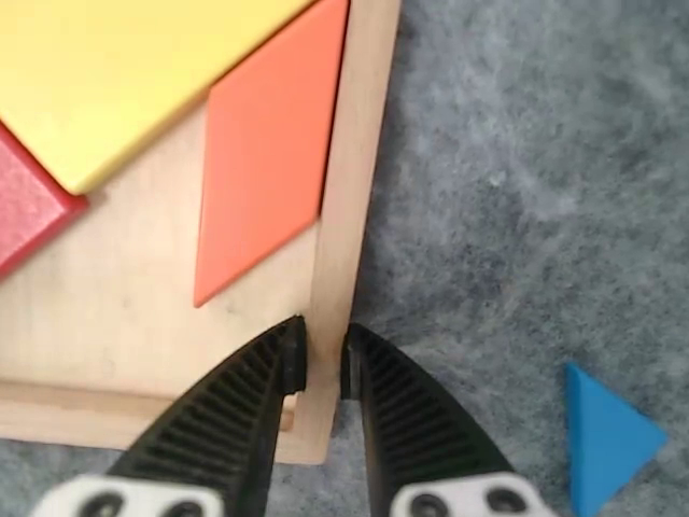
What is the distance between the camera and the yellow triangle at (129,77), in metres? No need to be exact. 0.10 metres
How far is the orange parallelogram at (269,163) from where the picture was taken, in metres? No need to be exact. 0.11 metres
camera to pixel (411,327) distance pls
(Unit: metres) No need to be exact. 0.13 metres
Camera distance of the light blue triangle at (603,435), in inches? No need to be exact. 5 inches
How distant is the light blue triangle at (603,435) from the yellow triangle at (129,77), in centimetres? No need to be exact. 15 centimetres
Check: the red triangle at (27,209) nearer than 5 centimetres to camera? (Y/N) N
